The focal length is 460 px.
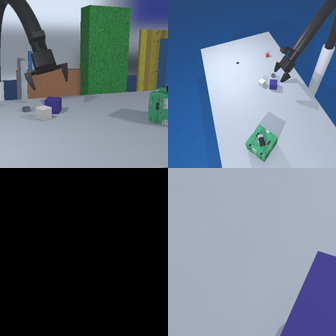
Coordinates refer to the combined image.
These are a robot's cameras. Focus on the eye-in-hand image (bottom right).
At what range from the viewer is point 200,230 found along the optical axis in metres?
0.31

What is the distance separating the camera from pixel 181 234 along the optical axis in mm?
314

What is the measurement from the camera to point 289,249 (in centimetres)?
28.0

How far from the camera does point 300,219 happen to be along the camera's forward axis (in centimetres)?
28.6

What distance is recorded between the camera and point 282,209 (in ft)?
0.96
